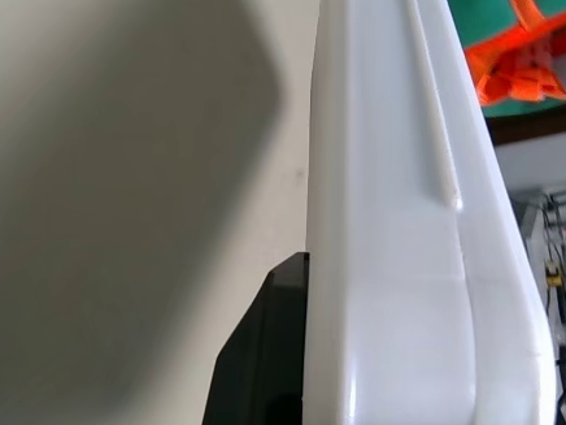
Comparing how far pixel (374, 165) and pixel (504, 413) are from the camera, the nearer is pixel (504, 413).
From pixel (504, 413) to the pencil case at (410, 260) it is 1.0 inches.
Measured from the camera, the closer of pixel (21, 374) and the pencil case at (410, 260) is the pencil case at (410, 260).
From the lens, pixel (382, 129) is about 3.7 inches away.
